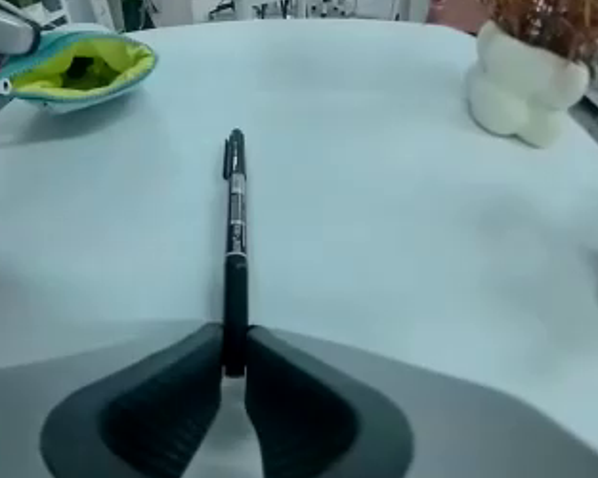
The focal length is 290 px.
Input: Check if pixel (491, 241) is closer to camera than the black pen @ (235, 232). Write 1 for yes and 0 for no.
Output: 0
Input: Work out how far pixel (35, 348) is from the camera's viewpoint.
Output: 10.2 cm.
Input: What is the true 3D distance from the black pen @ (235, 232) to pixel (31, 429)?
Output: They're about 14.1 cm apart.
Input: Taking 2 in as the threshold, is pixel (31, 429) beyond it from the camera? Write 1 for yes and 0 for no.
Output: 1
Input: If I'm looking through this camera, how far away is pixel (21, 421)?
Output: 9.1 cm, roughly.
